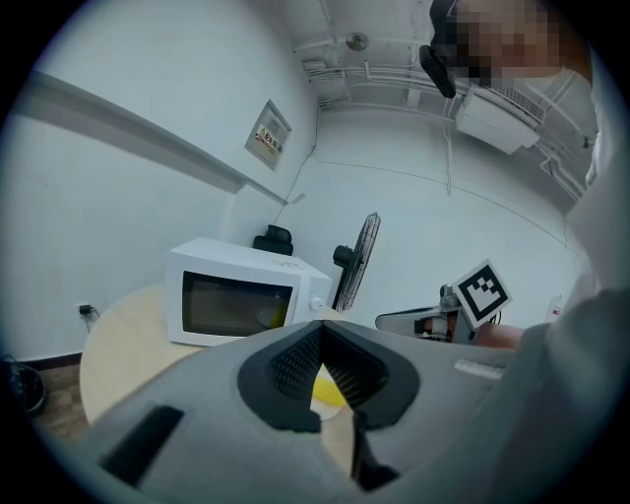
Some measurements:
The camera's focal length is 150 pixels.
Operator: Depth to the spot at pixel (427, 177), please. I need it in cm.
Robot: 138.3
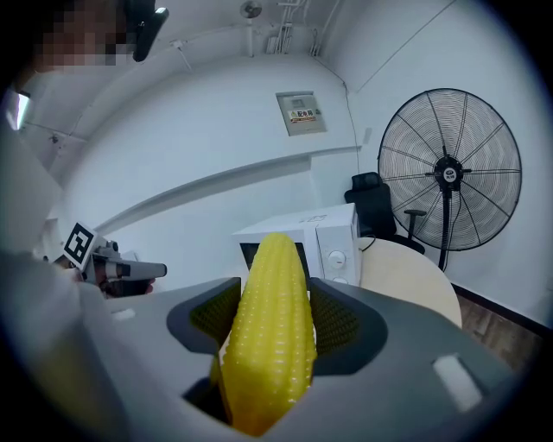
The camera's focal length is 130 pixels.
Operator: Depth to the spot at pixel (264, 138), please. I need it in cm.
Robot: 116.0
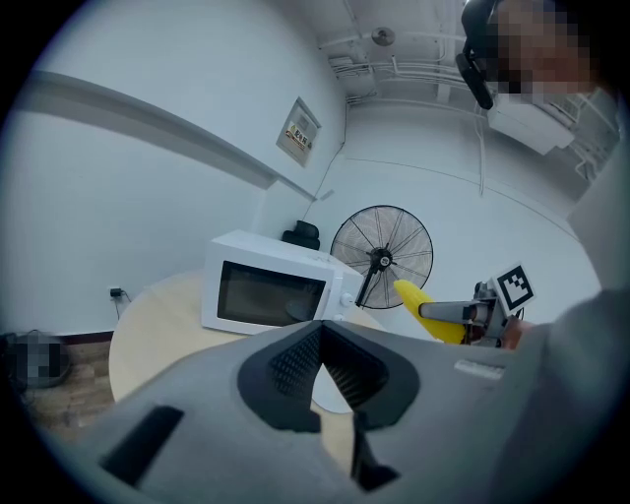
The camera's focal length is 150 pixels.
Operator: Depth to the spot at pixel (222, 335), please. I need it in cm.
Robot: 33.8
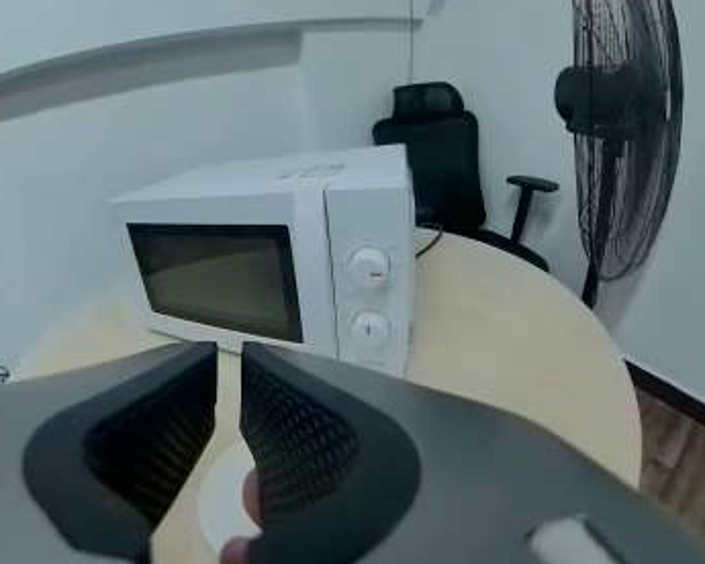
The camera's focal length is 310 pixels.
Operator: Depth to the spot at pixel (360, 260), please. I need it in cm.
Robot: 31.9
